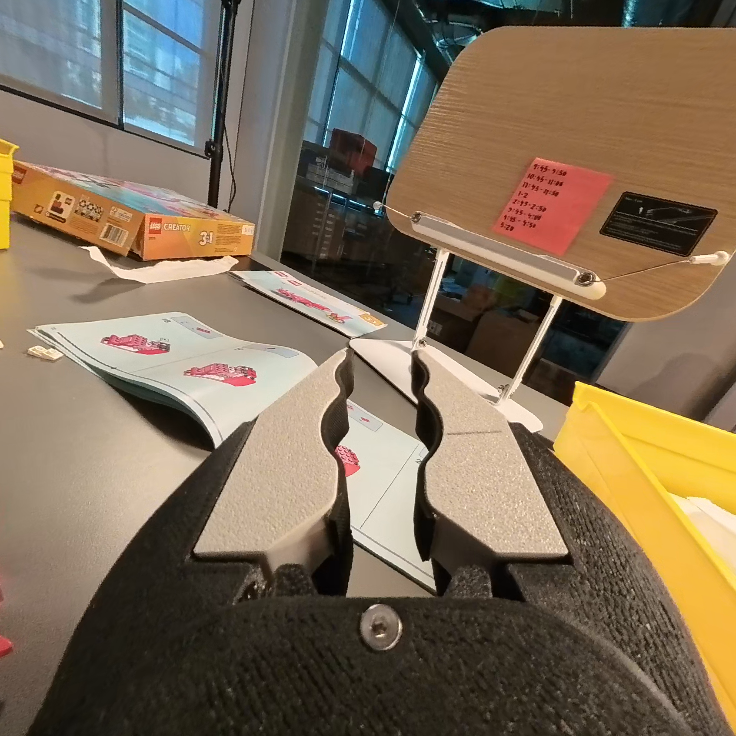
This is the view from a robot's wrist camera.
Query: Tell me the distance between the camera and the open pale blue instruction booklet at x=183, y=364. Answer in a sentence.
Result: In camera coordinates, the open pale blue instruction booklet at x=183, y=364 has a depth of 11.0 inches.
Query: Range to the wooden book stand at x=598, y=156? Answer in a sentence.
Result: The depth at the wooden book stand at x=598, y=156 is 12.6 inches.
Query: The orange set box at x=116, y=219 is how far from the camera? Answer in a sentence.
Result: The orange set box at x=116, y=219 lies at roughly 18.3 inches from the camera.
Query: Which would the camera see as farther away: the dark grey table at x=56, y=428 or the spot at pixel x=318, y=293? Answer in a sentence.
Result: Of the dark grey table at x=56, y=428 and the spot at pixel x=318, y=293, the camera is farther from the spot at pixel x=318, y=293.
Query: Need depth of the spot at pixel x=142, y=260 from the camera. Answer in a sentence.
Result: In camera coordinates, the spot at pixel x=142, y=260 has a depth of 19.4 inches.
